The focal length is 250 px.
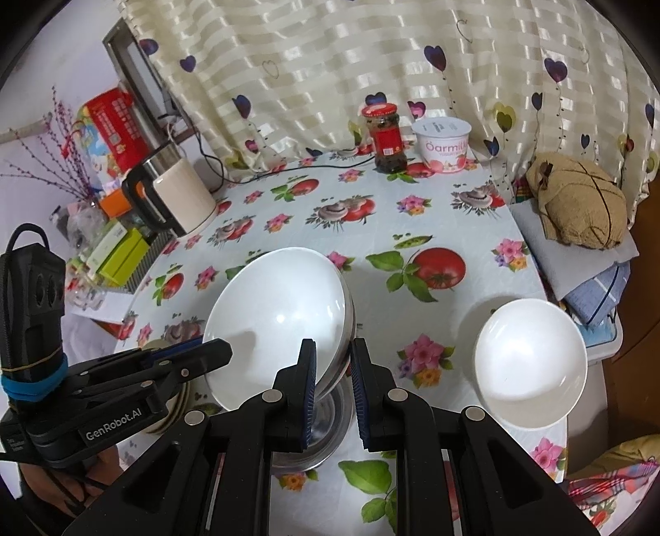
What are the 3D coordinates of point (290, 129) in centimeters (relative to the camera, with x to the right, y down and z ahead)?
(-9.3, -35.8, 52.2)

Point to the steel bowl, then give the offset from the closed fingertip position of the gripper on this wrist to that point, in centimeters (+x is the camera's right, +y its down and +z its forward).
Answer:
(325, 437), offset (-0.5, 11.3, 8.0)

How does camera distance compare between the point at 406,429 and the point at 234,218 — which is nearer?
the point at 406,429

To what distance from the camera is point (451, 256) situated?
0.296m

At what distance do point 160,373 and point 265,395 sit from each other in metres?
0.081

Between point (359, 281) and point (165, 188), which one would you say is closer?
point (359, 281)

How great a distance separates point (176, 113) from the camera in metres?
0.545

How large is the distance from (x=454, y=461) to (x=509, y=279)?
0.263 m

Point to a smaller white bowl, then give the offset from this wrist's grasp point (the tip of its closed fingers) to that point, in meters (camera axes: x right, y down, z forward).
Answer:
(532, 363), offset (0.188, 0.041, 0.041)

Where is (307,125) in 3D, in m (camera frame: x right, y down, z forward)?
(-0.050, -0.365, 0.515)

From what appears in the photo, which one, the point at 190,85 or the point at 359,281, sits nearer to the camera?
the point at 359,281

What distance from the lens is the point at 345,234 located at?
0.382m

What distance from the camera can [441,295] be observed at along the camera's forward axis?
0.879ft

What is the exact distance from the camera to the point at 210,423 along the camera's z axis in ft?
0.218

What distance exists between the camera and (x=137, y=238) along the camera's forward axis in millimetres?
543

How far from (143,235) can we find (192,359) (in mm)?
651

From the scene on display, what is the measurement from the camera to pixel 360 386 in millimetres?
86

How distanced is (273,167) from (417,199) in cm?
43.9

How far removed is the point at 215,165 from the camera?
2.034 ft
